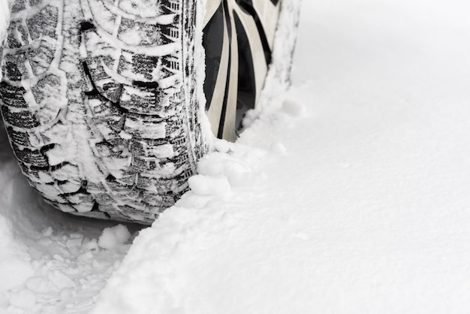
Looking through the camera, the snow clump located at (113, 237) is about 0.874 m away.
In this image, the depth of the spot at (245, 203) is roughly 0.799 m.
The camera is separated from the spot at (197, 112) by 0.819 m.
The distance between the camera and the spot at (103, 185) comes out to 0.819 m.
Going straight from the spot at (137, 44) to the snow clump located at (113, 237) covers 0.231 m.
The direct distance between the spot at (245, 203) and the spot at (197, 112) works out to 0.105 m.
